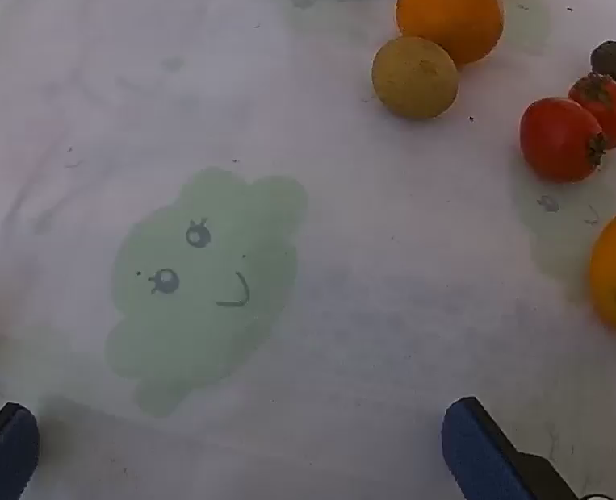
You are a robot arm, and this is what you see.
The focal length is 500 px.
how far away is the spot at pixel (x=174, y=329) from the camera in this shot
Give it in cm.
11.7
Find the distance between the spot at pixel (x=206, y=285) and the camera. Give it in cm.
12.2
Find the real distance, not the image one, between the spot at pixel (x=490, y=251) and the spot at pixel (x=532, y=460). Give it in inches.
2.7
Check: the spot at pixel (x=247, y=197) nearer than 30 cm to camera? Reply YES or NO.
YES
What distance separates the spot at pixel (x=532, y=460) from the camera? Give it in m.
0.083
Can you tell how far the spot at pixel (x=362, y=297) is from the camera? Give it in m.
0.126
